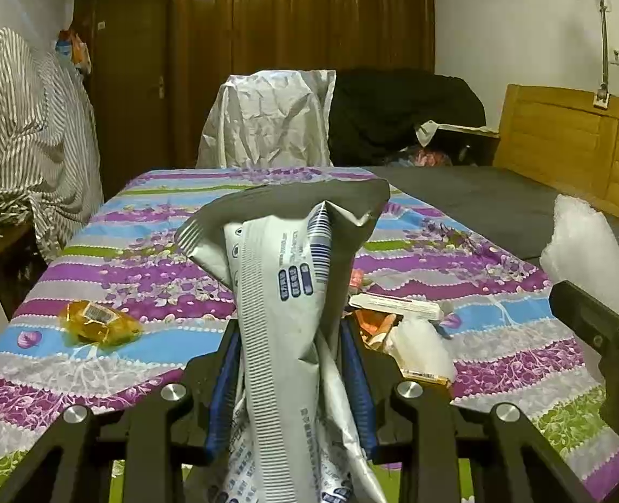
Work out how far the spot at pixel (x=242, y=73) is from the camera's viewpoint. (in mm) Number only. 1876
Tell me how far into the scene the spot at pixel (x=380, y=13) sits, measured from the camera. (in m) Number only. 1.93
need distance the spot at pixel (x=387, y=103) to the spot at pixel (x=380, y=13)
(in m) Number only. 0.89
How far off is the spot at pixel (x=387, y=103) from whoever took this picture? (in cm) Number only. 176
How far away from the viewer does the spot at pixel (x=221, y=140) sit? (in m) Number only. 1.56
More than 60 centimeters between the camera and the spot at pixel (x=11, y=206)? Yes.
